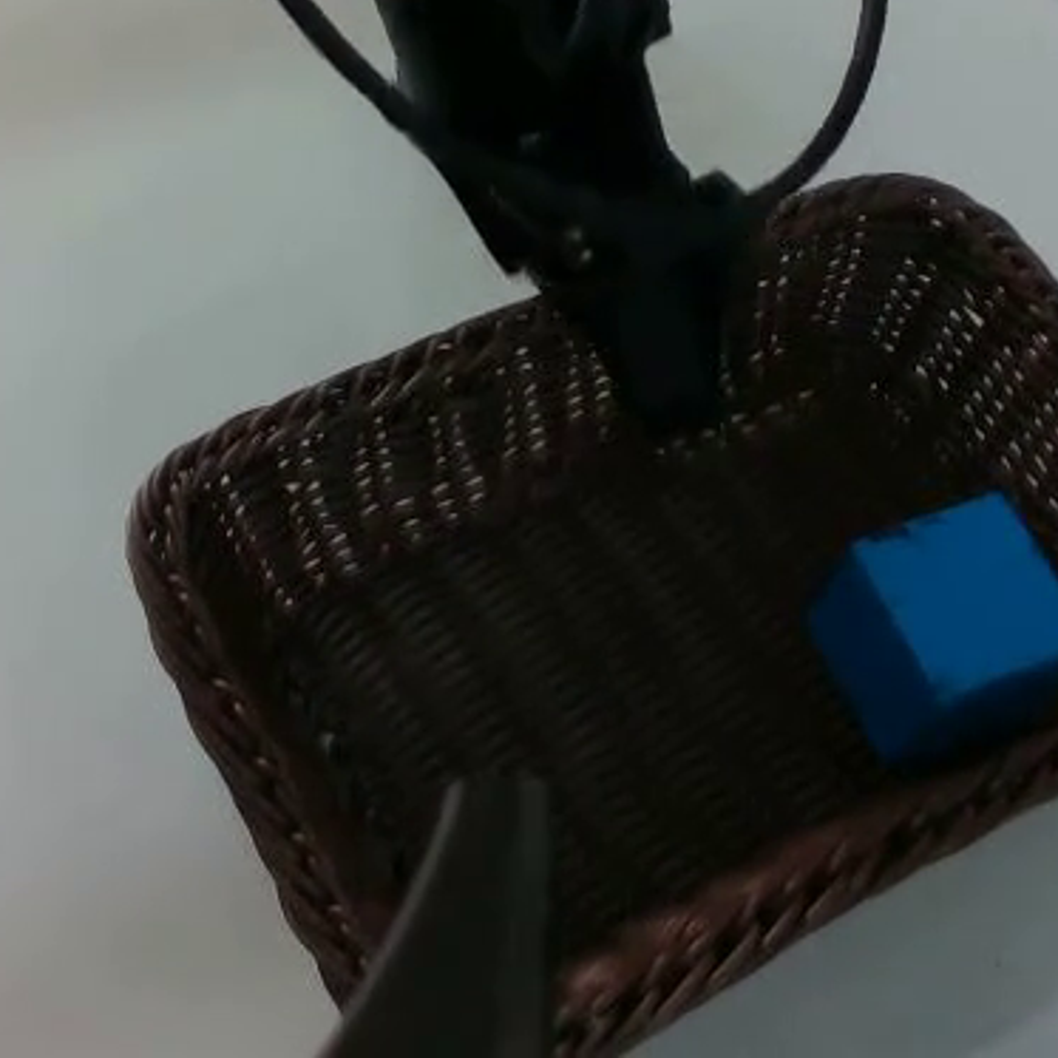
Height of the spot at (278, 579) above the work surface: 2.3cm
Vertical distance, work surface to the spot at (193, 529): 6.3cm
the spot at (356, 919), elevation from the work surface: 6.8cm
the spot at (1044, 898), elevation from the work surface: 0.0cm
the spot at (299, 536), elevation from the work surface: 3.2cm
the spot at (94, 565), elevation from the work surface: 0.0cm
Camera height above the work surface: 46.9cm
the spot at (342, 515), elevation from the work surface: 3.2cm
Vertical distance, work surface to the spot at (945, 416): 1.9cm
